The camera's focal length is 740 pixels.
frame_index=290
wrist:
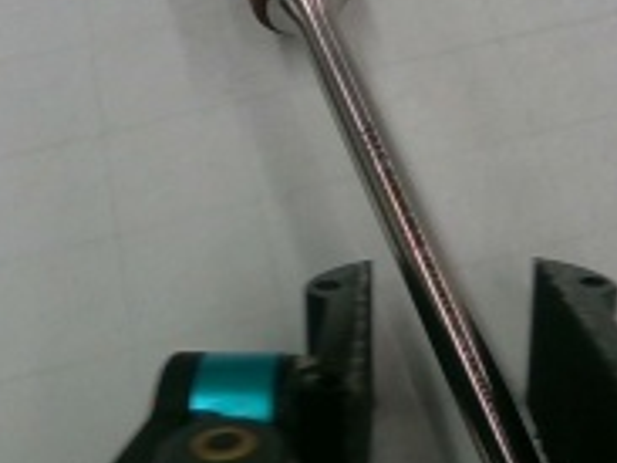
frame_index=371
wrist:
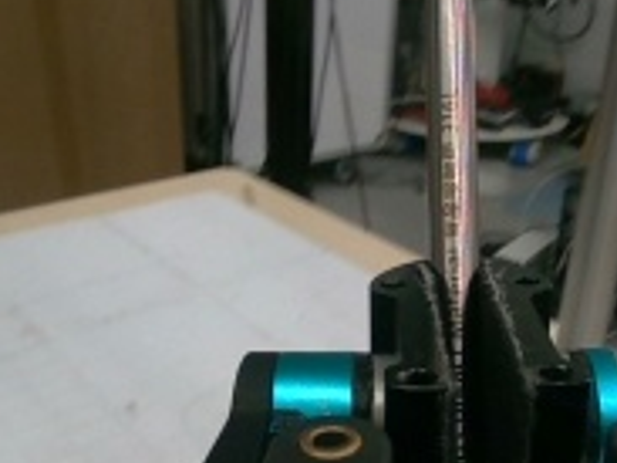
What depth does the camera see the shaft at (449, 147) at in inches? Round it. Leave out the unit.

5

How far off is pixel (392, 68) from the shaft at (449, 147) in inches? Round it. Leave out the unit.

118

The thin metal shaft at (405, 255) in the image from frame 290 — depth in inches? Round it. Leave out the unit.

4

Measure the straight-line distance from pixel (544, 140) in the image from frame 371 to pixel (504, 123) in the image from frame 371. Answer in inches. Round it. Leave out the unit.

8

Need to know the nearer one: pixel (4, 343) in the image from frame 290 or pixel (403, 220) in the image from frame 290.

pixel (403, 220) in the image from frame 290

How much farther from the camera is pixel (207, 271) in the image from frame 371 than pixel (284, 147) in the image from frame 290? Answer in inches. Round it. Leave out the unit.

20

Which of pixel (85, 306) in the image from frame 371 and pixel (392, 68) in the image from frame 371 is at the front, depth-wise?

pixel (85, 306) in the image from frame 371

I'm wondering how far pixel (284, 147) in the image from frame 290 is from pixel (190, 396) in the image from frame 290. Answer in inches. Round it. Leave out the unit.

2

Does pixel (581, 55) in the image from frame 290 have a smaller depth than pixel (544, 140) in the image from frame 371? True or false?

True.

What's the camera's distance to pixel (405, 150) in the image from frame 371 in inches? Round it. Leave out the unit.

123

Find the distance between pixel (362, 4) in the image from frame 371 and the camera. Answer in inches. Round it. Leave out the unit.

109

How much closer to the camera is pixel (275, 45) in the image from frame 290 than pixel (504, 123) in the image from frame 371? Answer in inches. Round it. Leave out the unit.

113

